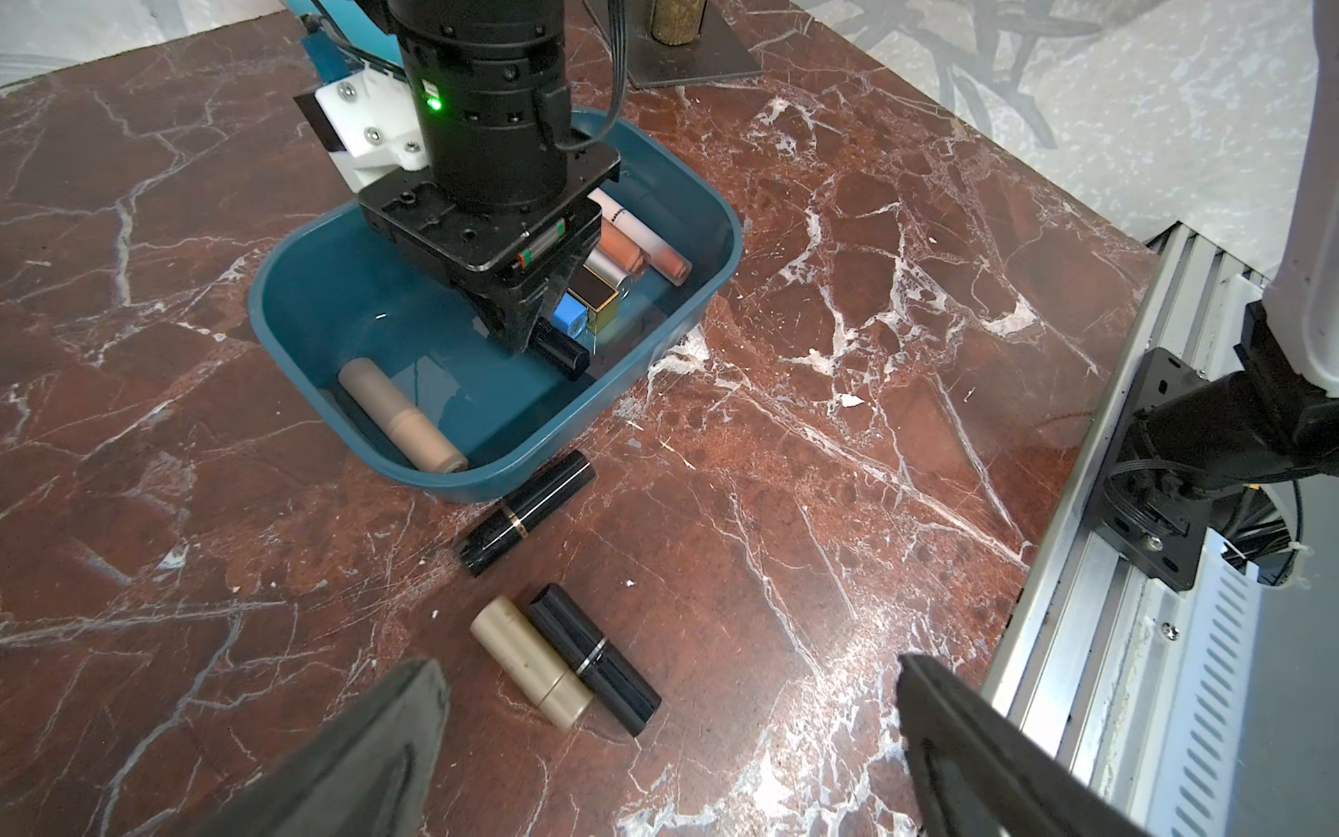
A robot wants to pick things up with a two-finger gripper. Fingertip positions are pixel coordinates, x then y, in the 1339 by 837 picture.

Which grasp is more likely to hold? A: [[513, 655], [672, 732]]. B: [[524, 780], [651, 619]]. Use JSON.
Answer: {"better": "B", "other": "finger_hits_object"}

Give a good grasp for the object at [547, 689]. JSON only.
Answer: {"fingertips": [[516, 725], [611, 609]]}

